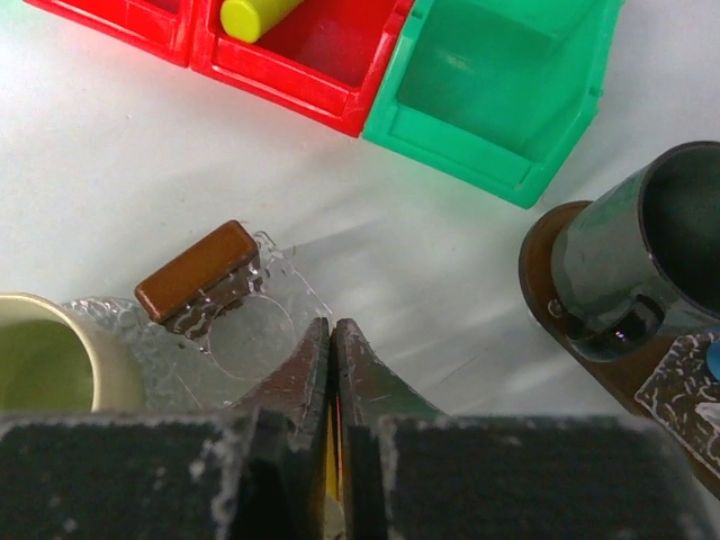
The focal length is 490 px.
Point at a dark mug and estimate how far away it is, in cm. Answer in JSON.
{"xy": [678, 258], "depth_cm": 27.9}
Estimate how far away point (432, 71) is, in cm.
35.8
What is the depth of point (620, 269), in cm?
23.0
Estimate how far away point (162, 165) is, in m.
0.32
